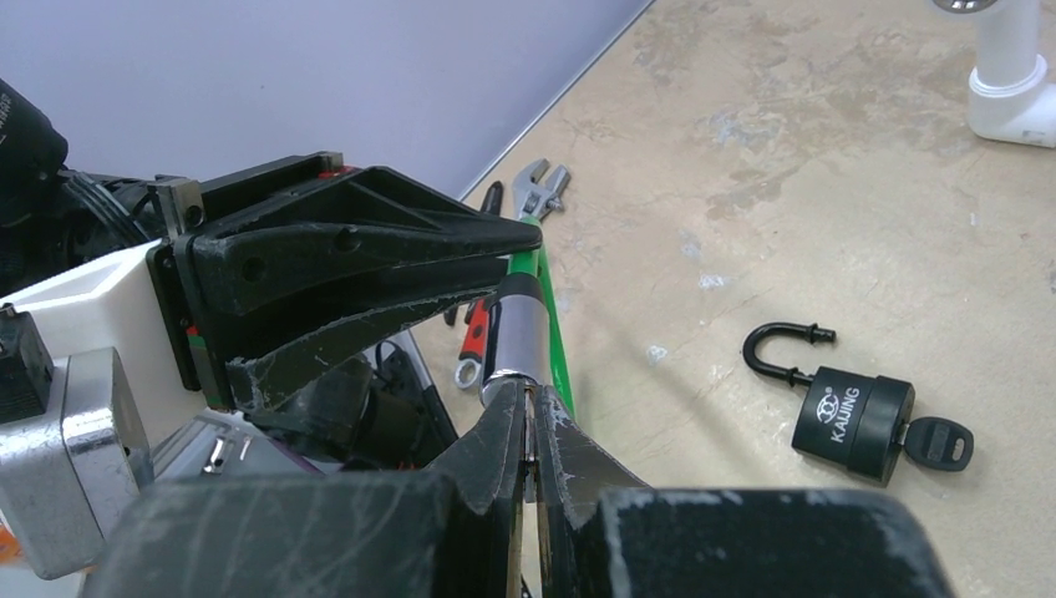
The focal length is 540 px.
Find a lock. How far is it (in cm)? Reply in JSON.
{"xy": [856, 430], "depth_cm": 28.6}
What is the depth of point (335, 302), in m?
0.195
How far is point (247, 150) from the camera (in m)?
0.580
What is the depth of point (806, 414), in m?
0.307
